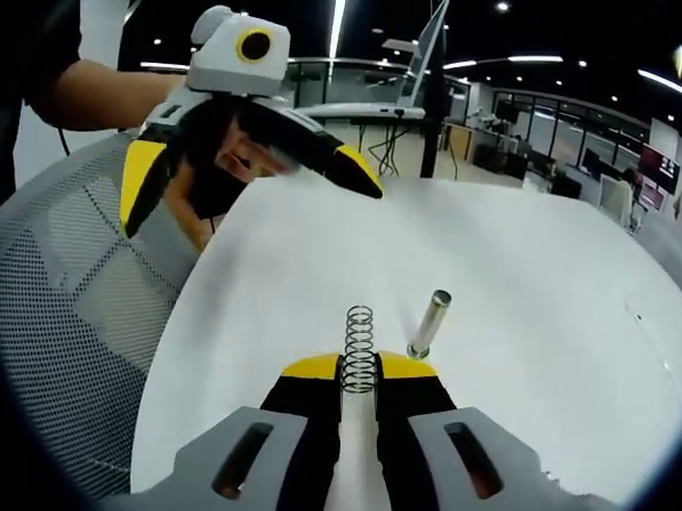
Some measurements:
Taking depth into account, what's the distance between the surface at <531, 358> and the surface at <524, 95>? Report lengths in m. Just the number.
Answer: 6.591
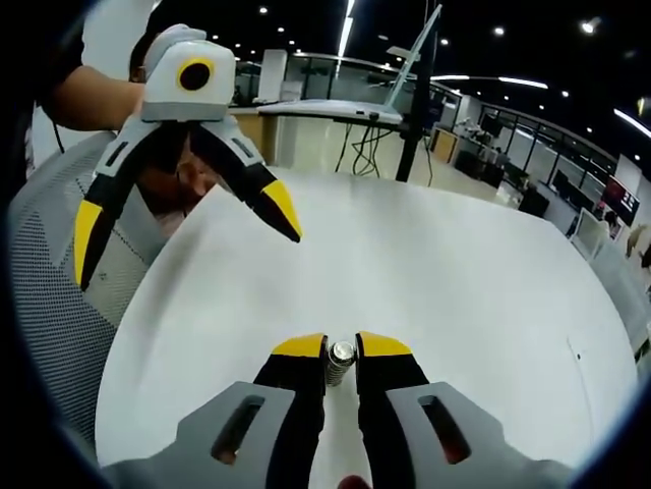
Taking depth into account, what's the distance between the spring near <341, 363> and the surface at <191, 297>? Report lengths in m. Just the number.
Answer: 0.153
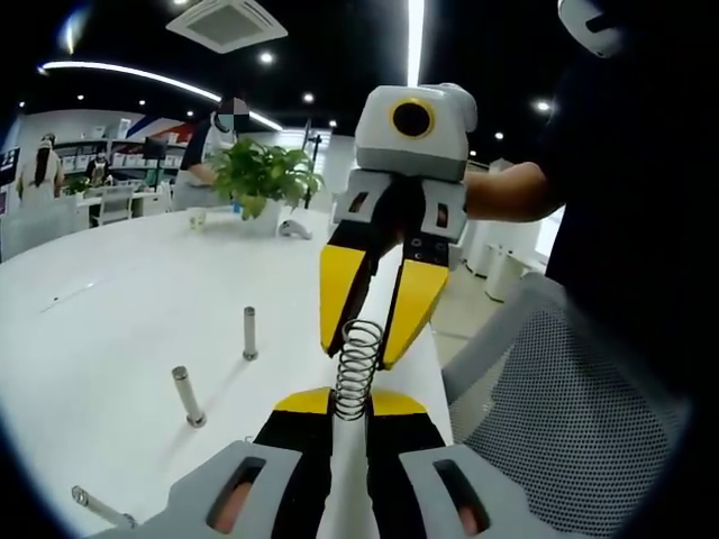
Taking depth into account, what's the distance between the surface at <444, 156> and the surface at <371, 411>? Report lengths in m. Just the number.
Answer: 0.148
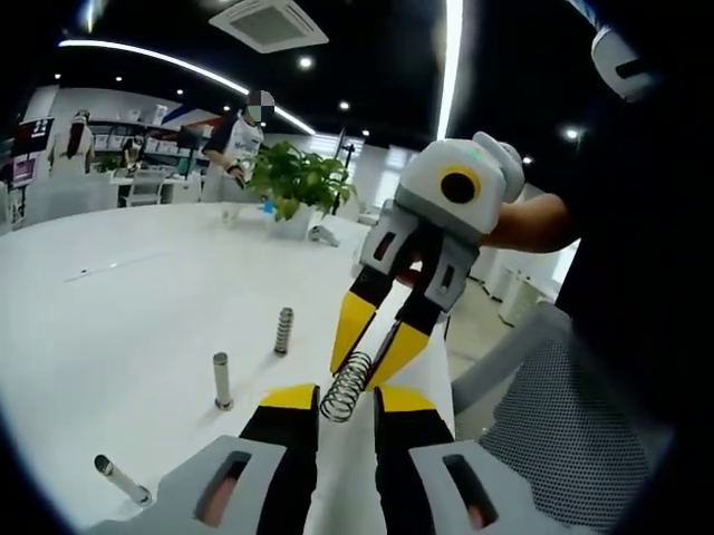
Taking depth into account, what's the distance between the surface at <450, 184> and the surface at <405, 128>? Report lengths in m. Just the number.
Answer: 4.712
